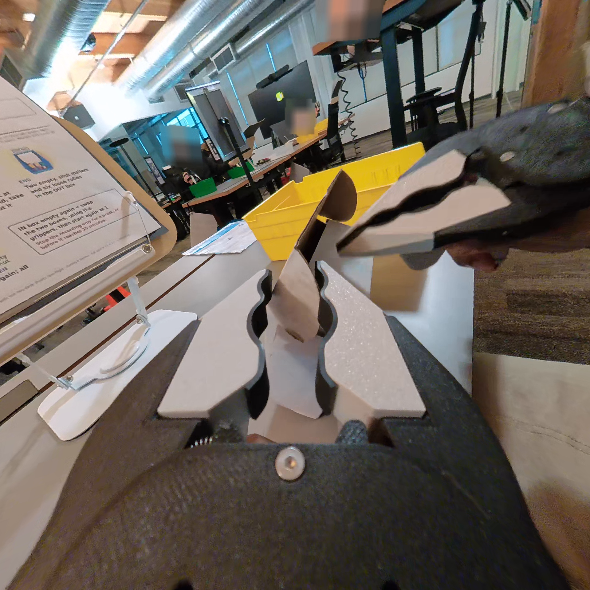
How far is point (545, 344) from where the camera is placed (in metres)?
0.90

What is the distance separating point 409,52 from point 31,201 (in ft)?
22.66

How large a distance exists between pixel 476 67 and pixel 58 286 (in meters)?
6.83

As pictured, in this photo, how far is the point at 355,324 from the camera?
92 mm

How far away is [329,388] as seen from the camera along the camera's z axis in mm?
71

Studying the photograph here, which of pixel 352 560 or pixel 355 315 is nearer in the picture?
pixel 352 560

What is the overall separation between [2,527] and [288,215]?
474 millimetres

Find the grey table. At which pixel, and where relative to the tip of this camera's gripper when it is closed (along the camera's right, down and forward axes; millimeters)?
(178, 296), offset (-253, 19, 387)

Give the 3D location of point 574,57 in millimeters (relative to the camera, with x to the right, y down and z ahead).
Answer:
(1878, -1597, 1663)

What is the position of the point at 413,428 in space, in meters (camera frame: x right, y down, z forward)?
(0.029, 0.033, 0.060)

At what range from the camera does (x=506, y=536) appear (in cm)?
4.4

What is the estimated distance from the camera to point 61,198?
0.30 meters

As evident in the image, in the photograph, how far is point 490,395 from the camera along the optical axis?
25.9cm

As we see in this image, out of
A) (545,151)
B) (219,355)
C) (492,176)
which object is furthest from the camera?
(492,176)

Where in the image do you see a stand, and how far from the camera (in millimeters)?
(165,224), 382 millimeters

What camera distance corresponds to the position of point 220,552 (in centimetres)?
4.0

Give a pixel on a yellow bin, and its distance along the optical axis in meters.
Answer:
(287, 223), 0.424 meters

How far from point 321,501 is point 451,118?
5.72 meters

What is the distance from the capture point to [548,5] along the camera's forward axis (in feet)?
5.26

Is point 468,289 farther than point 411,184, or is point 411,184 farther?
point 468,289
